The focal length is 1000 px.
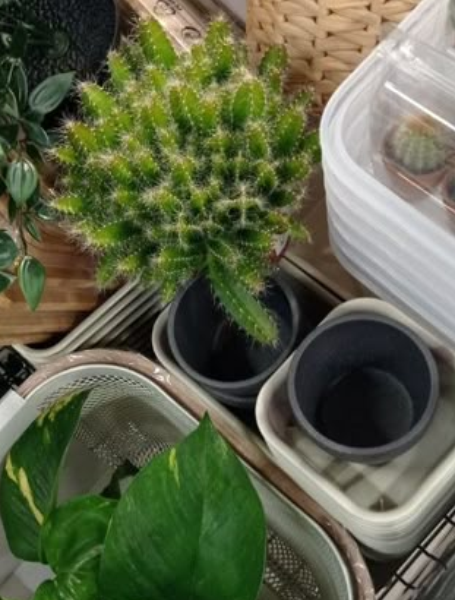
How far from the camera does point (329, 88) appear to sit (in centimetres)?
85

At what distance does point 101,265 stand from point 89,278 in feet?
0.52

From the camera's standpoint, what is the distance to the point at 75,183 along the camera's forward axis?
0.72 meters

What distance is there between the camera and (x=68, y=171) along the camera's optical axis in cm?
76

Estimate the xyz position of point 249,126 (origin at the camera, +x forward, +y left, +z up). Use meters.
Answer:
(0.70, -0.01, 0.12)

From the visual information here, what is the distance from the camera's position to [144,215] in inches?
27.4

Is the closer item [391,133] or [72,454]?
[391,133]

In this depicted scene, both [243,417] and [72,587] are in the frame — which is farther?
[243,417]

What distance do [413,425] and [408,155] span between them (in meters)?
0.19

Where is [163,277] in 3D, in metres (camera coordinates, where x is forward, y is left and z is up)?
(0.71, 0.05, 0.02)

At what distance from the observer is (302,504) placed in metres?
0.74

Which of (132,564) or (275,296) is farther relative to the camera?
(275,296)

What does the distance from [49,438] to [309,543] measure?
21 centimetres

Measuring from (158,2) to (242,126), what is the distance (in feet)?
0.69

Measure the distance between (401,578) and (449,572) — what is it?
0.07m

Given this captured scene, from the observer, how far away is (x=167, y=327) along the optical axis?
0.79 metres

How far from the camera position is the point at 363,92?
2.37 feet

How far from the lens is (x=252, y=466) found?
748mm

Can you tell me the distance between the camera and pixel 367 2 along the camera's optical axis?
774 mm

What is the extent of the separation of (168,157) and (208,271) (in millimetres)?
87

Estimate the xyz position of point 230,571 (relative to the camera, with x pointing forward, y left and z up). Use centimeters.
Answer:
(66, 0, -18)
